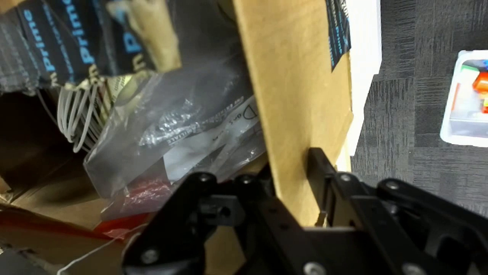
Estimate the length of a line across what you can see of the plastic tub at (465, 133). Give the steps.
Actual size ≈ 35.7 cm
Opposite edges: (463, 50), (463, 145)
Size in the image = 145 − 50 = 95 px
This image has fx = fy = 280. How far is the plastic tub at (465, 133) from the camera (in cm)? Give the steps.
Depth = focal length × actual size ÷ size in the image = 280 × 35.7 ÷ 95 = 105.2 cm
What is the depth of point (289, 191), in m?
0.146
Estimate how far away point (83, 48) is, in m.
0.107
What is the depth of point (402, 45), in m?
1.109
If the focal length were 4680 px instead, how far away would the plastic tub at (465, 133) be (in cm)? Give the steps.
Depth = focal length × actual size ÷ size in the image = 4680 × 35.7 ÷ 95 = 1758.7 cm
